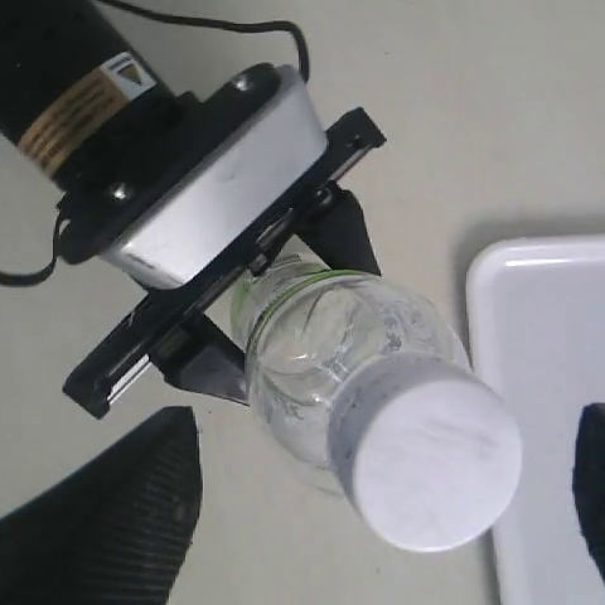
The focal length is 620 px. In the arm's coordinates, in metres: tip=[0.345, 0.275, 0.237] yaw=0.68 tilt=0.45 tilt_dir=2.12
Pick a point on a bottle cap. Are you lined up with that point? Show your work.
Bottle cap: at (422, 458)
Spot straight below the gripper: (387, 447)
Gap right in the picture ≈ 0.007 m
Gap up in the picture ≈ -0.002 m
Picture right, in the arm's axes = (cos(yaw), sin(yaw)) = (cos(0.68), sin(0.68)) = (0.778, 0.629)
Picture up, in the arm's axes = (-sin(yaw), cos(yaw)) = (-0.629, 0.778)
Move = gap right × picture right + gap up × picture up = 0.007 × (0.778, 0.629) + (-0.002) × (-0.629, 0.778) = (0.007, 0.003) m
Target = tip + move = (0.345, 0.275) + (0.007, 0.003) = (0.352, 0.278) m
Distance to move = √(0.007² + 0.003²) = 0.008 m
Lined up (within 0.02 m)? 0.008 < 0.02, so yes
